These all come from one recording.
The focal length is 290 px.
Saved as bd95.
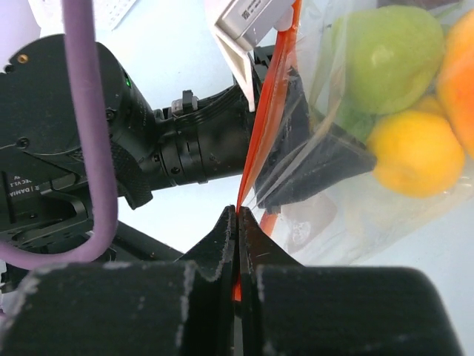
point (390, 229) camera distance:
10.9 inches
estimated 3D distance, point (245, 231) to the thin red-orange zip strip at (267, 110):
3.0 inches
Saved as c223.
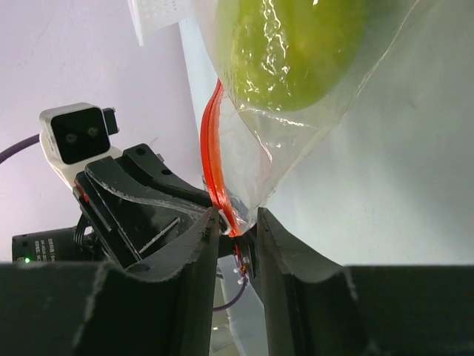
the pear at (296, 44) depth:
4.6 inches
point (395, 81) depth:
5.8 inches
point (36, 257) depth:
8.9 inches
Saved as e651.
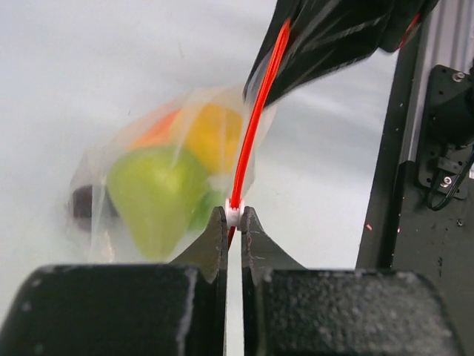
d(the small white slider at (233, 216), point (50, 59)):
15.2 inches
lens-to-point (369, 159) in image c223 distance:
7.0 inches
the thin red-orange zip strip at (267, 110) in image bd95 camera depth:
6.1 inches
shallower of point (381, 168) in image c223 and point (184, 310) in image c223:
Point (184, 310) in image c223
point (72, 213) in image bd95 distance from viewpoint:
7.4 inches
